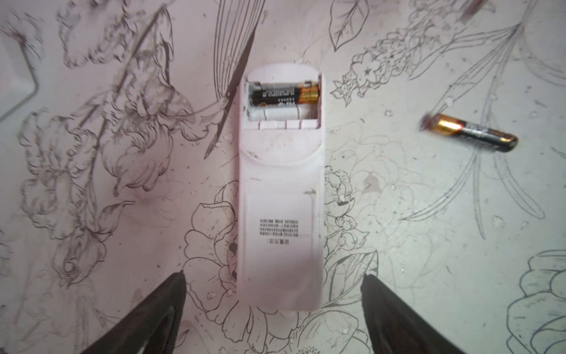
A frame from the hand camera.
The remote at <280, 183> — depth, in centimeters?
I'd estimate 12.7 cm.

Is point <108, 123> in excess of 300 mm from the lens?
no

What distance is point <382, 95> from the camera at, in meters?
It's roughly 0.133 m from the lens.

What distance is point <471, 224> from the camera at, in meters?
That's 0.123 m.

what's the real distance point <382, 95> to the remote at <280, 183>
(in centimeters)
They're about 8.9 cm apart.

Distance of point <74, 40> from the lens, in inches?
6.8 in.

